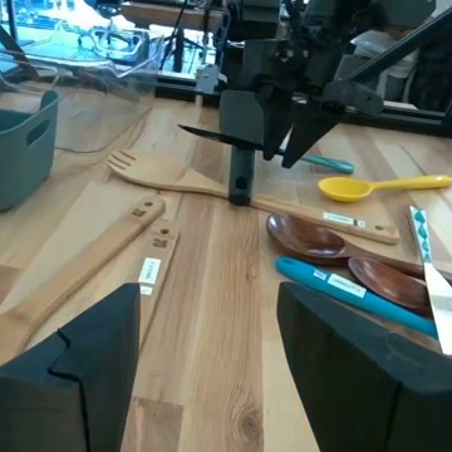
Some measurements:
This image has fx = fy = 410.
(1) If an object sitting exactly at the photo's centre swapped places with the pale wooden handle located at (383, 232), which way would the pale wooden handle move, left or right?
(A) left
(B) right
Solution: (A)
(2) Stitching this image onto the left end of a panorama, would the pale wooden handle sit nearer the stitch line than the far edge?
(A) yes
(B) no
Solution: (A)
